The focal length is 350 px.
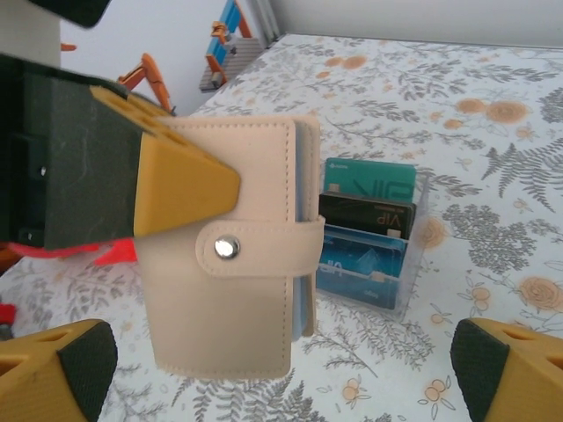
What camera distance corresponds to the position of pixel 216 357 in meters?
0.14

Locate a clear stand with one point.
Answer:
(398, 287)

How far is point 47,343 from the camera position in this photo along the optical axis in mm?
76

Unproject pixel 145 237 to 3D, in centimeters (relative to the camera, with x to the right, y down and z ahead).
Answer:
(-5.4, 1.1, 13.8)

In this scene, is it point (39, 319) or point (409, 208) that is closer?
point (409, 208)

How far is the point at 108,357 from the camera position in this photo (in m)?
0.09

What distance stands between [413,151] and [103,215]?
37.3cm

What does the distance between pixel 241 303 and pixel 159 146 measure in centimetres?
6.7

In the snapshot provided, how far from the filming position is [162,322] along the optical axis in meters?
0.14

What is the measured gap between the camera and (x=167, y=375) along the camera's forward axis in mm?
336

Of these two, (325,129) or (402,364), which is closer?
(402,364)

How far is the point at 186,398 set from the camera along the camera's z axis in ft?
1.03

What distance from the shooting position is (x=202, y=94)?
0.76 m

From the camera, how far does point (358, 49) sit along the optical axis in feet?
1.98

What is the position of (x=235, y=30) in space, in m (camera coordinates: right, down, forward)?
(-0.104, -0.396, 0.758)

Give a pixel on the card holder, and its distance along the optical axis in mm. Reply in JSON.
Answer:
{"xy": [230, 265], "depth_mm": 134}

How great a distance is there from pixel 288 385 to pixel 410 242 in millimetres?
159

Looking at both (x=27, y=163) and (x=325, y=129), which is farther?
(x=325, y=129)

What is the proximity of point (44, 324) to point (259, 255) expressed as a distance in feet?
1.45
